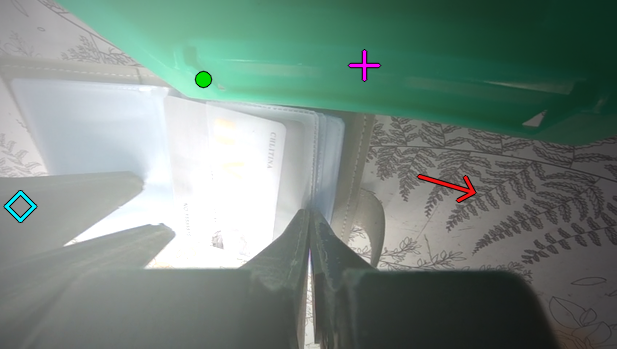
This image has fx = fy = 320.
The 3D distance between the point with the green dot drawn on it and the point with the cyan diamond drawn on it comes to 9.9 centimeters.
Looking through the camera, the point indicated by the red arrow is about 13.3 centimeters away.
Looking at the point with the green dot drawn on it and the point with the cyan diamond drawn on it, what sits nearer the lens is the point with the green dot drawn on it.
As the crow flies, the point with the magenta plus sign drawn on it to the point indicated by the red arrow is 8.6 centimeters.
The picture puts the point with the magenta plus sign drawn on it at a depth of 7.6 centimeters.
